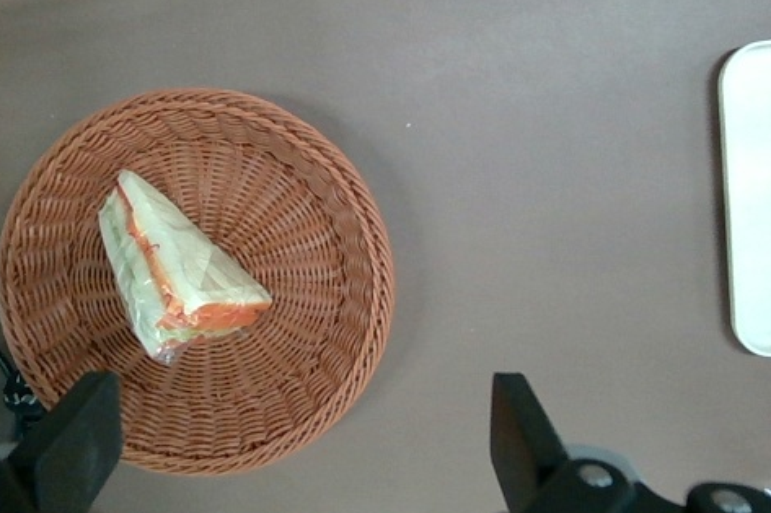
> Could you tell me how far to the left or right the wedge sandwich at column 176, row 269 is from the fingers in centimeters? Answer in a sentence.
The lateral move that lines the hand up with the wedge sandwich at column 176, row 269 is 10.3 centimetres left.
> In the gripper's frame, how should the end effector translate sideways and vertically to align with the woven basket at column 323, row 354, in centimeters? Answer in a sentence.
To line the gripper up with the woven basket at column 323, row 354 in its own frame, it should move 1.4 centimetres left and 14.2 centimetres down.
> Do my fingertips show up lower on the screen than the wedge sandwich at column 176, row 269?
Yes.
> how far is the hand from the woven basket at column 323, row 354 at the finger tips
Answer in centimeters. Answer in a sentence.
Measured at the fingertips, my distance to the woven basket at column 323, row 354 is 35.4 centimetres.
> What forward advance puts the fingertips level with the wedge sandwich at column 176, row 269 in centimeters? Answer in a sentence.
The forward distance from the fingertips along the tool axis to the wedge sandwich at column 176, row 269 is 23.9 centimetres.
